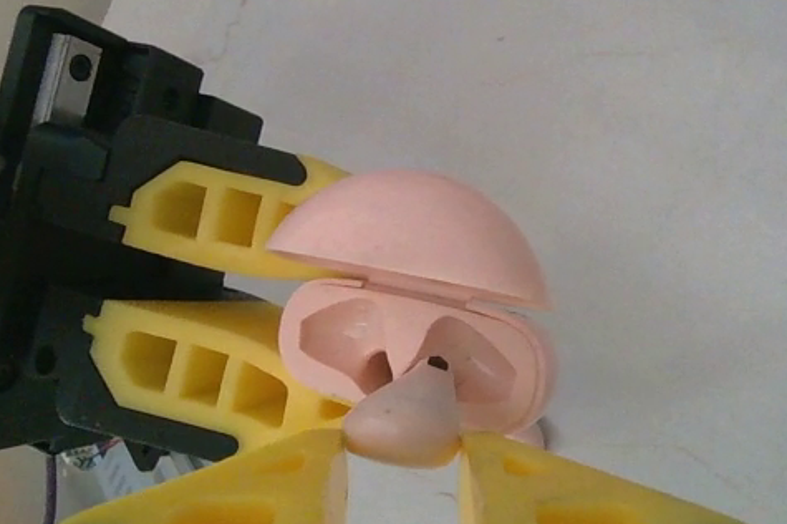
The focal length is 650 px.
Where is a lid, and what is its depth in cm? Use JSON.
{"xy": [410, 231], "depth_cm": 9.3}
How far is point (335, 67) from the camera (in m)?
0.363
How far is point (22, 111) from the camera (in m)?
0.141
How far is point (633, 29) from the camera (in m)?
0.253
